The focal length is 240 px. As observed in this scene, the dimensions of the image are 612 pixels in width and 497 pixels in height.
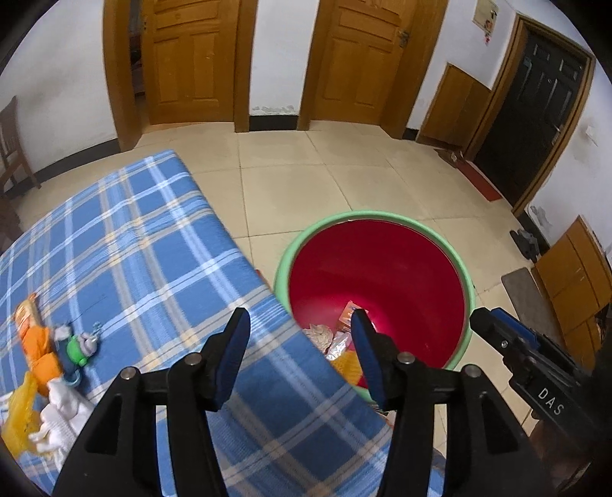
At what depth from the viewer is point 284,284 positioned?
228mm

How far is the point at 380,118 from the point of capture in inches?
72.82

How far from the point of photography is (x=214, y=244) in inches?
8.28

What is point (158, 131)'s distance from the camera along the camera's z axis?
4.615ft

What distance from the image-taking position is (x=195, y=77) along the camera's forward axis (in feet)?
3.975

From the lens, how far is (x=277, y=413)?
0.437 ft

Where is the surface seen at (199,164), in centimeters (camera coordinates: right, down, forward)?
(-59.0, -50.6, 117.8)

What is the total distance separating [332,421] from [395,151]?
1886 mm

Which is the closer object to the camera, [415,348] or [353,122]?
[415,348]

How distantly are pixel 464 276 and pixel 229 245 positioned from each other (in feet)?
0.914

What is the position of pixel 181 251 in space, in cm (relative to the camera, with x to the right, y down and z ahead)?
(-11.3, -0.1, 20.0)

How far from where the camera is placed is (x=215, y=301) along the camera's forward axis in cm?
17.7

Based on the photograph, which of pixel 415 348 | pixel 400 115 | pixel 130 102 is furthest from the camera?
pixel 400 115

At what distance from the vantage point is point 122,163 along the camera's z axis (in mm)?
1138

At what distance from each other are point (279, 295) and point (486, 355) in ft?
3.269

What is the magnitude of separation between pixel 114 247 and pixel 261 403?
20.8cm

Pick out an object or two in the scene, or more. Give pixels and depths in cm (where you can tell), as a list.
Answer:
- white foam net [57, 417]
- orange wrapper [36, 344]
- blue plaid cloth [134, 249]: 19.3 cm
- small green toy [77, 350]
- yellow foam net [346, 365]

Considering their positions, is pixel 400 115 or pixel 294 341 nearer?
pixel 294 341
